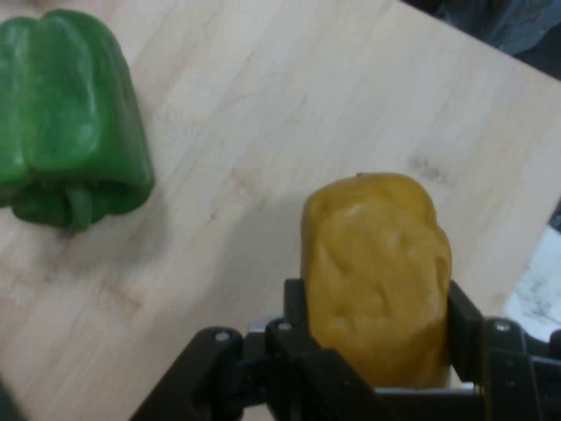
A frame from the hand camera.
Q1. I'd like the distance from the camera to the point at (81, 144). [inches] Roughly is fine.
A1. 8

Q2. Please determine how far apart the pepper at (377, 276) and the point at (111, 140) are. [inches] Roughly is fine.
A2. 5

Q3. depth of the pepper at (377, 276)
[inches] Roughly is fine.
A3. 6

